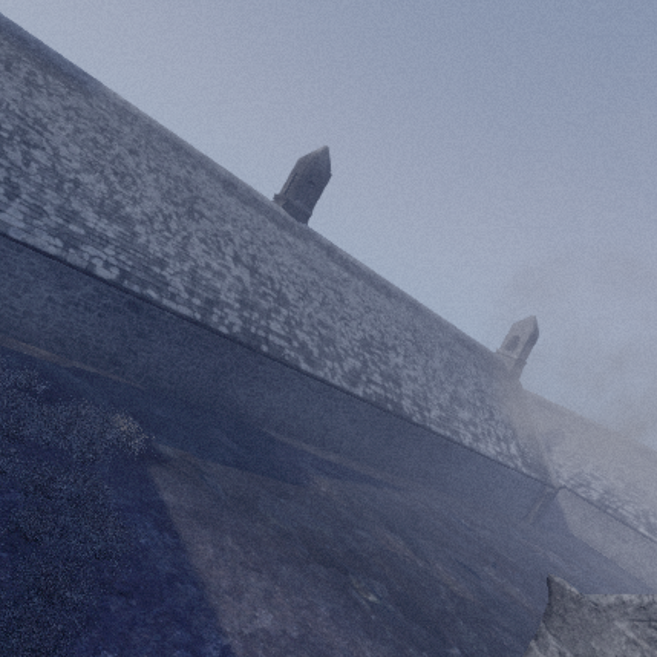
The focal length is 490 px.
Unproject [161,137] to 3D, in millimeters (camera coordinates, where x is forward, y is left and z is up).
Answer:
(20007, 7275, 8327)

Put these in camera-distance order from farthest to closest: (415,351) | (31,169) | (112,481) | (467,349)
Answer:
(467,349) → (415,351) → (31,169) → (112,481)

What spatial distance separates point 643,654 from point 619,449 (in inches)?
1769

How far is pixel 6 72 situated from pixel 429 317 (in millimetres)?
26289

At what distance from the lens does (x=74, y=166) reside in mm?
15475

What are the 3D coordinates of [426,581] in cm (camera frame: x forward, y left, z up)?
(1492, -265, -711)

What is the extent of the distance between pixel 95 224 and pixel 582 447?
45.7 meters

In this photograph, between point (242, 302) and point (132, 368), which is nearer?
point (132, 368)

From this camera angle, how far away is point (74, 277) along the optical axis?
46.8ft

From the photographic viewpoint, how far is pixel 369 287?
28.8m

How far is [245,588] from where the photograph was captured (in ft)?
30.5

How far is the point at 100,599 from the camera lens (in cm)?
649

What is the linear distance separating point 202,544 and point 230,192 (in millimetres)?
16572

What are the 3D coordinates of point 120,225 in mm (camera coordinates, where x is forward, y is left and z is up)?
(15984, 7239, 3561)

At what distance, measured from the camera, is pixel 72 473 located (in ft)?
28.0

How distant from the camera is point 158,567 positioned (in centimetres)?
834

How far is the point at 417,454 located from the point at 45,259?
2012 centimetres

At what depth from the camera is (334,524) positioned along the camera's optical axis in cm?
1490

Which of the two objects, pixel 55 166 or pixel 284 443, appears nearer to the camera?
pixel 55 166

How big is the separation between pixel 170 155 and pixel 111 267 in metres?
7.39

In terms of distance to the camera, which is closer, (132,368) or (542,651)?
(542,651)

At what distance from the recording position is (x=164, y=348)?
16736 mm

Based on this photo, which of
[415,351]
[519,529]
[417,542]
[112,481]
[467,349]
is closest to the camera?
[112,481]
